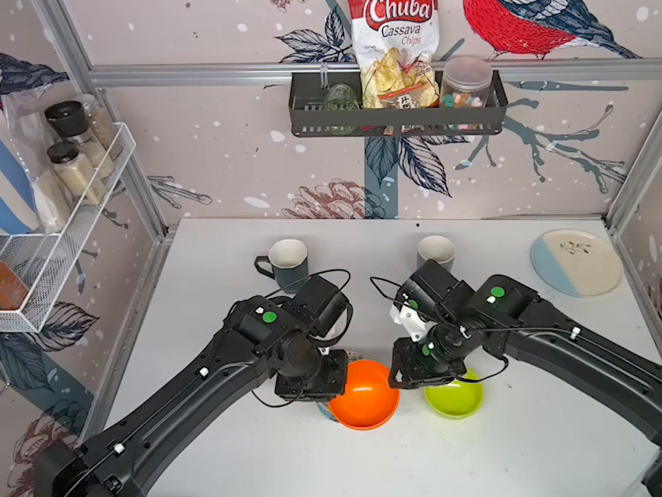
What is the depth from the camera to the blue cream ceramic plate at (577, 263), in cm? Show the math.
Edges: (532, 263), (622, 263)
Real size ≈ 22.0 cm
Size in the image = 622 - 532 = 90 px
Focal length ≈ 480 px
Depth = focal length × real size / size in the image = 480 × 22.0 / 90 = 117.3 cm
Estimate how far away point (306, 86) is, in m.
0.949
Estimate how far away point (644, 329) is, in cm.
103.8
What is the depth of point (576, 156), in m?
1.174
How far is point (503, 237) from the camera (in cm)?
120.9
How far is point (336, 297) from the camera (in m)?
0.623
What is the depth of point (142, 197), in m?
1.179
